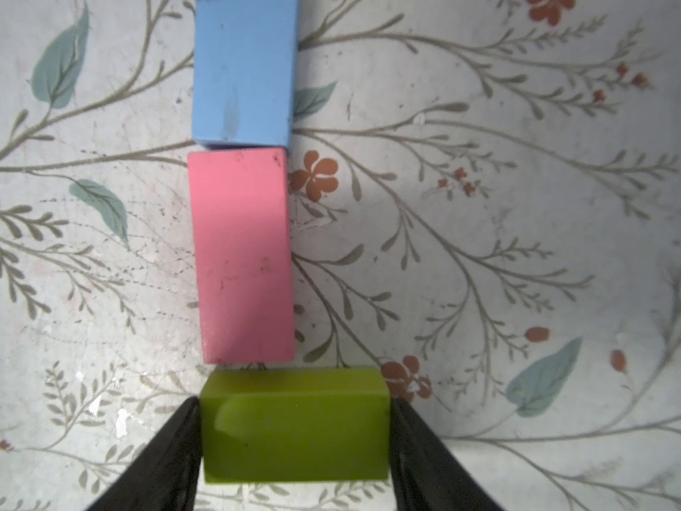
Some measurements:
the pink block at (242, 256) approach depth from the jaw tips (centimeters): 1.3
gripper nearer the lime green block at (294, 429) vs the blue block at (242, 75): lime green block
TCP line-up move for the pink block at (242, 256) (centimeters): 1.7 to the left / 4.8 up
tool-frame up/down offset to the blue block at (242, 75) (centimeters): 9.3 up
